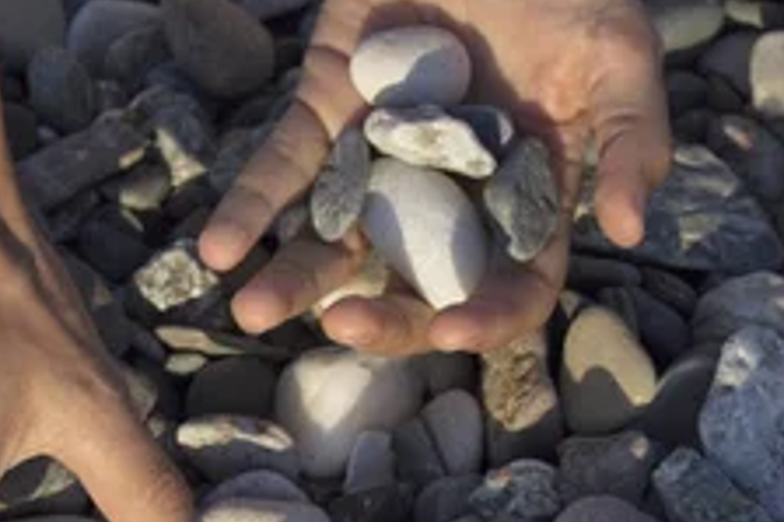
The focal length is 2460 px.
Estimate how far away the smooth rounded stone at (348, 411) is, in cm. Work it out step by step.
Edges: (275, 404), (418, 404)
Real span ≈ 3.8 cm
Span in the image = 418 - 275 = 143 px
Depth = focal length · real span / span in the image = 2460 · 3.8 / 143 = 65.4 cm
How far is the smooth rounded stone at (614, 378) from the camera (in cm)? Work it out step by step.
Edges: (599, 305), (599, 436)
Real span ≈ 3.5 cm
Span in the image = 436 - 305 = 131 px
Depth = focal length · real span / span in the image = 2460 · 3.5 / 131 = 65.7 cm
